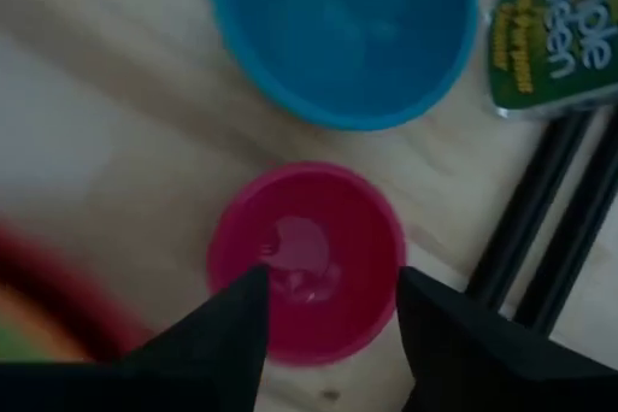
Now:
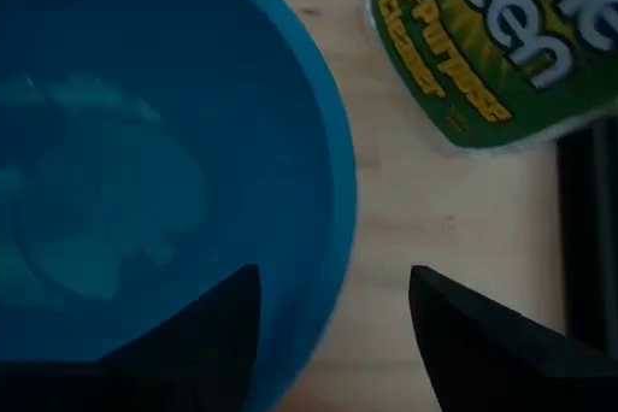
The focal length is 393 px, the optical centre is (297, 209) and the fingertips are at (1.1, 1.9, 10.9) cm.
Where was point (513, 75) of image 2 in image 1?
[545, 68]
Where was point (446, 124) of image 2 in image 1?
[499, 89]
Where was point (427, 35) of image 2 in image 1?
[515, 32]
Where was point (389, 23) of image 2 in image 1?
[498, 20]
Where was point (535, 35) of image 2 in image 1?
[564, 51]
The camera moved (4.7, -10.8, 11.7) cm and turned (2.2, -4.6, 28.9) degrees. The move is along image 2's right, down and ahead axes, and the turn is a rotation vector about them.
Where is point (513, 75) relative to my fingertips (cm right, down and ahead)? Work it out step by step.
Same point in image 1: (545, 68)
Lens distortion: small
With the camera's turn undone = (545, 68) rotated by (-2.2, 4.6, -28.9) degrees = (484, -34)
Parallax in y = -34 − 75 = -109 px
Pixels from centre = -34 − 209 = -243 px
Depth = (focal length × move down − pixels from centre × move ahead) / parallax = (393 × (-10.8) − (-243) × 11.7) / (-109) = (-4244.4 − (-2843.1)) / (-109) = -1401.3 / (-109) = 12.9 cm
Right of the camera = (x − centre x) × depth / focal length = (513 − 297) × 12.9 / 393 = 7.1 cm
Down from the camera = (y − centre y) × depth / focal length = (75 − 209) × 12.9 / 393 = -4.4 cm
From the fingertips = (right, down, depth) − fingertips = (7.1, -4.4, 12.9) − (1.1, 1.9, 10.9) = (6.0, -6.3, 2.0) cm
Between the fingers? no
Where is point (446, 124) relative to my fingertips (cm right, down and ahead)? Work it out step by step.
Same point in image 1: (499, 89)
Lens distortion: small
With the camera's turn undone = (499, 89) rotated by (-2.2, 4.6, -28.9) degrees = (453, 9)
Parallax in y = 9 − 124 = -115 px
Pixels from centre = 9 − 209 = -200 px
Depth = (focal length × move down − pixels from centre × move ahead) / parallax = (393 × (-10.8) − (-200) × 11.7) / (-115) = (-4244.4 − (-2340)) / (-115) = -1904.4 / (-115) = 16.6 cm
Right of the camera = (x − centre x) × depth / focal length = (446 − 297) × 16.6 / 393 = 6.3 cm
Down from the camera = (y − centre y) × depth / focal length = (124 − 209) × 16.6 / 393 = -3.6 cm
From the fingertips = (right, down, depth) − fingertips = (6.3, -3.6, 16.6) − (1.1, 1.9, 10.9) = (5.2, -5.5, 5.7) cm
Between the fingers? no
